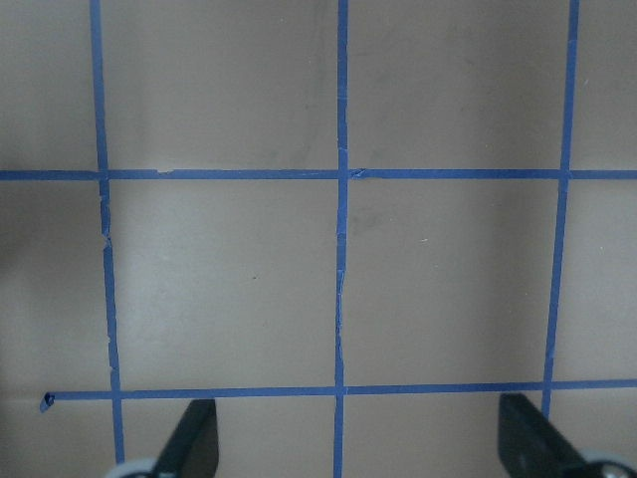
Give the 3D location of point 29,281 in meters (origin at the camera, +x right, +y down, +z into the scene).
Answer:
(-0.304, 0.043, 0.482)

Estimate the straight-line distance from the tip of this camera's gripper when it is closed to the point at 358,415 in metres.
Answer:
0.391

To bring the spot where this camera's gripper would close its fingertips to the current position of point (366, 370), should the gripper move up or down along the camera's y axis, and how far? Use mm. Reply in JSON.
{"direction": "down", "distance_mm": 88}

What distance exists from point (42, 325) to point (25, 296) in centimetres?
3.5

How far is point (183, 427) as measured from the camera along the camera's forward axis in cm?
12.6

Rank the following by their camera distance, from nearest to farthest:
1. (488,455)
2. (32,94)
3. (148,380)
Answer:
(32,94) < (148,380) < (488,455)

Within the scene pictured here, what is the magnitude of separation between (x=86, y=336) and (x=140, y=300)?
0.071 metres

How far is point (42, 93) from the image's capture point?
0.455 m

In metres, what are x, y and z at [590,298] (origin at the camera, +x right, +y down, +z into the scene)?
(0.303, 0.065, 0.517)

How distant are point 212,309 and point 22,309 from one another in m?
0.199

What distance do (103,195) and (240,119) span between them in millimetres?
161

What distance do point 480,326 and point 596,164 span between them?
0.700 feet

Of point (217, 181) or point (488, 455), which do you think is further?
point (488, 455)

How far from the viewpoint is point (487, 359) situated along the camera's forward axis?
1.712 feet

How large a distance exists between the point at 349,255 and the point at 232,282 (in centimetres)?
12.9

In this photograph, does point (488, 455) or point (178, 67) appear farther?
point (488, 455)

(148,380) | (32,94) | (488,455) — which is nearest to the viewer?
(32,94)

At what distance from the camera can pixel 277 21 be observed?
1.498 ft

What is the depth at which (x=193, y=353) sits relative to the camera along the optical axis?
1.650 ft

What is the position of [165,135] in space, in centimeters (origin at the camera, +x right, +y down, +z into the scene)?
(-15.6, -10.6, 46.8)

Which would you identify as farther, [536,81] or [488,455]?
[488,455]

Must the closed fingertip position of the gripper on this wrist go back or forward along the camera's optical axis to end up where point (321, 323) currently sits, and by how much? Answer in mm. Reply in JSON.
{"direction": "forward", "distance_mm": 345}

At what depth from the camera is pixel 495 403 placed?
53.0 centimetres

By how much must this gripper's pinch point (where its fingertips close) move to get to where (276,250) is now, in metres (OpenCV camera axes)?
(-0.058, -0.047, 0.330)

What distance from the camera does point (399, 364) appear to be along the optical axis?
51.7cm

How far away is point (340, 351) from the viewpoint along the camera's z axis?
511 millimetres

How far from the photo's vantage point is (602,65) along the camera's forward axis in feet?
1.568
